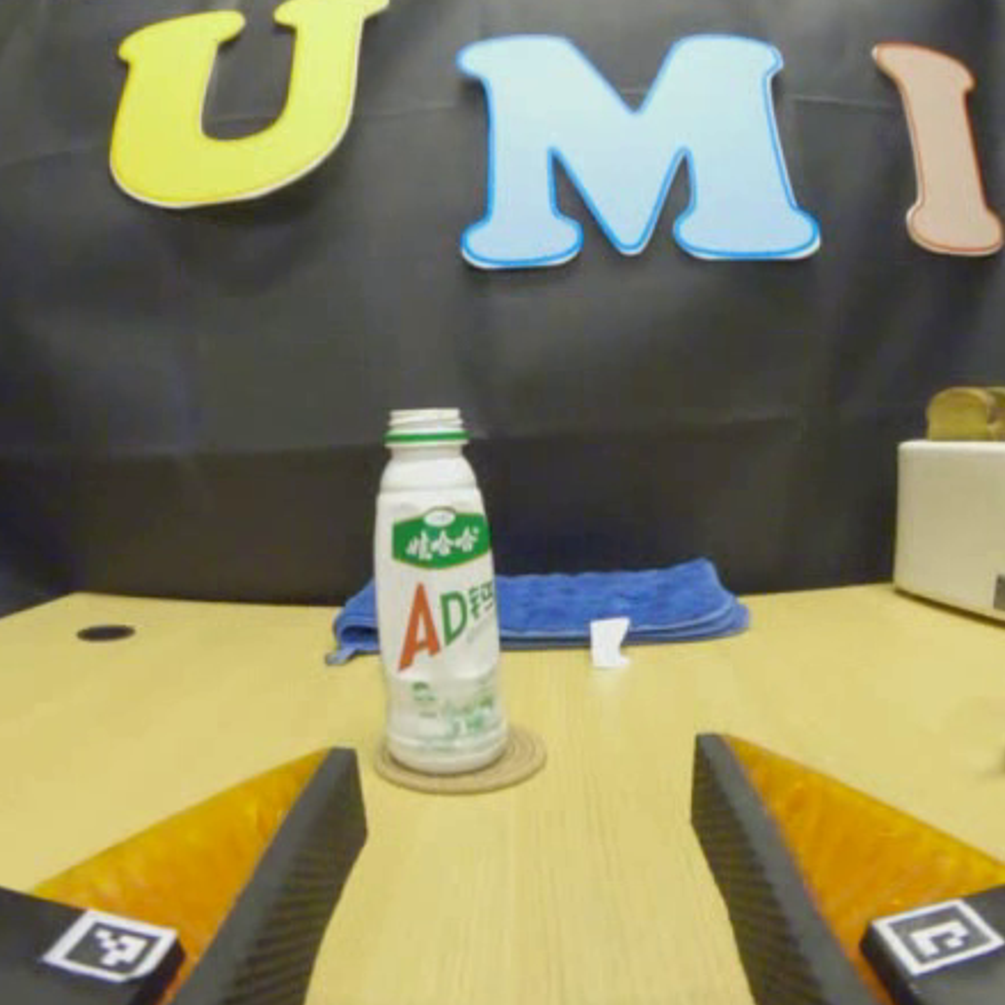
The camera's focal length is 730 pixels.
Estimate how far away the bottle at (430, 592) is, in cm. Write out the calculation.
True span ≈ 5.9 cm
Edges: (372, 598), (495, 586)
Apparent span = √((495 - 372)² + (598 - 586)²) = 124 px
Distance from the camera = focal length · true span / apparent span = 730 · 5.9 / 124 = 34.7 cm
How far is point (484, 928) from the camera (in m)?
0.21
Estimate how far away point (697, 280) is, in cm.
71.3
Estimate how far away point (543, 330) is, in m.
0.72
